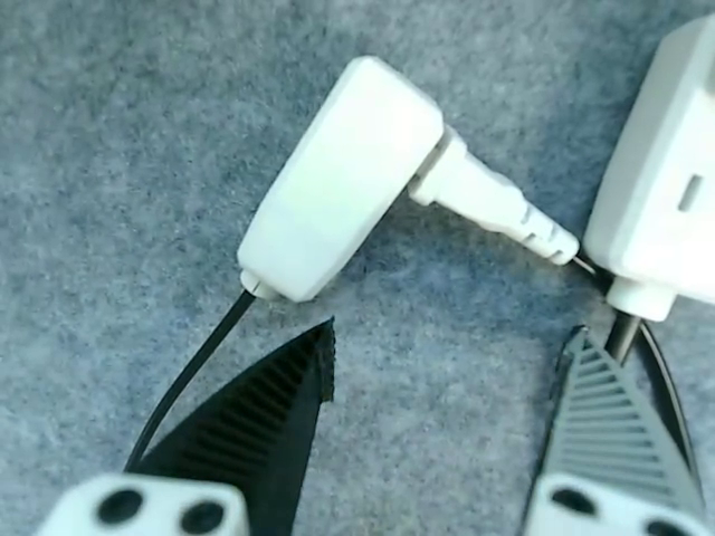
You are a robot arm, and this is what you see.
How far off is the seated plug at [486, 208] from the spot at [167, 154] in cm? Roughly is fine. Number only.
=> 8
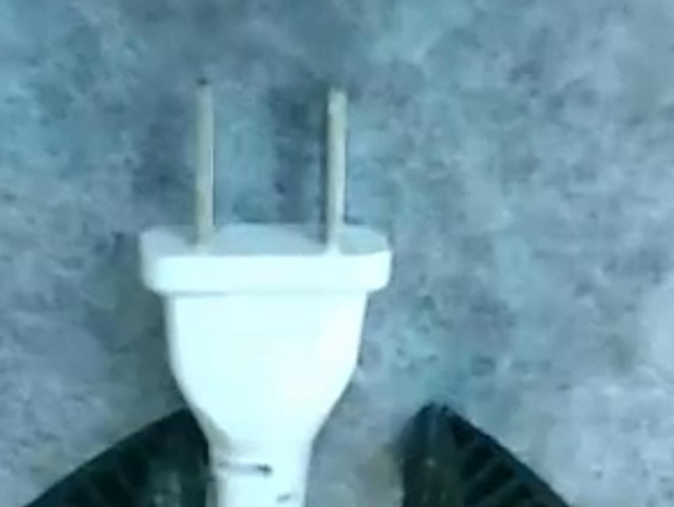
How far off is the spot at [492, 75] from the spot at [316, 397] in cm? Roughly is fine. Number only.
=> 4
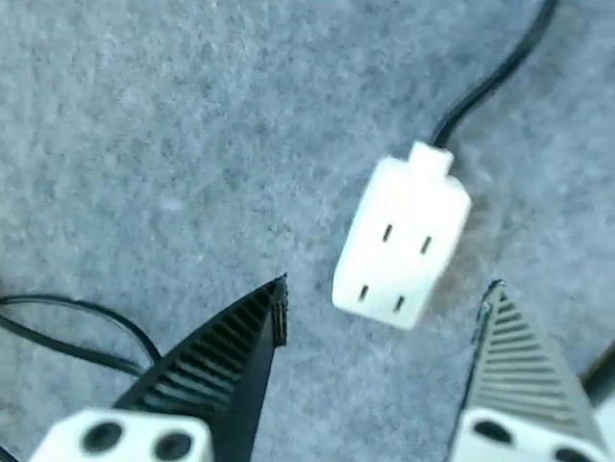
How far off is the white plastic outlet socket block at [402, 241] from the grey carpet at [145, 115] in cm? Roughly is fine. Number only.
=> 10
